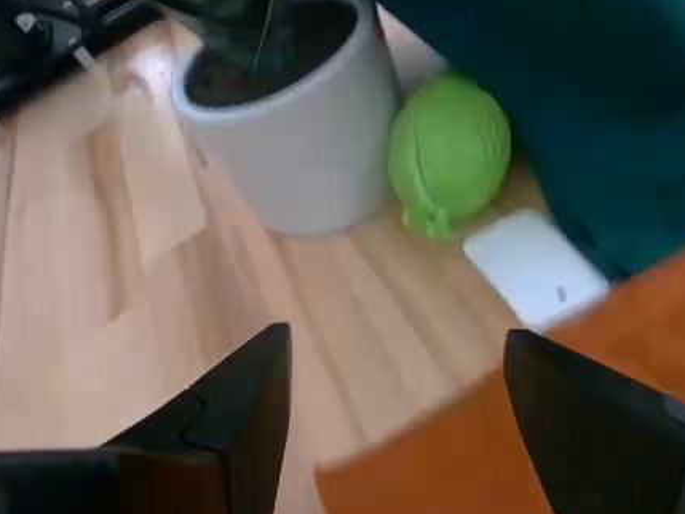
the white pot near [286, 114] camera distance - 19.9 cm.
distance from the spot at pixel [155, 192] to the white pot near [286, 114] - 16.6 cm.
the spot at pixel [110, 133] vs the spot at pixel [229, 447] farther - The spot at pixel [110, 133].
